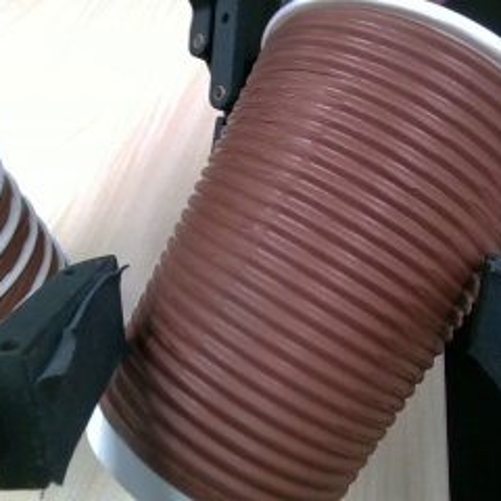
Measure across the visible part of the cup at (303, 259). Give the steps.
Actual span: about 6.0 cm
Edge pixels: (188, 206), (451, 328)
Span in the image = sqrt((451 - 188)^2 + (328 - 206)^2) = 290 px
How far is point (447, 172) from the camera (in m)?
0.085
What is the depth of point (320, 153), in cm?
8.0
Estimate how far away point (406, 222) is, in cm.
7.9
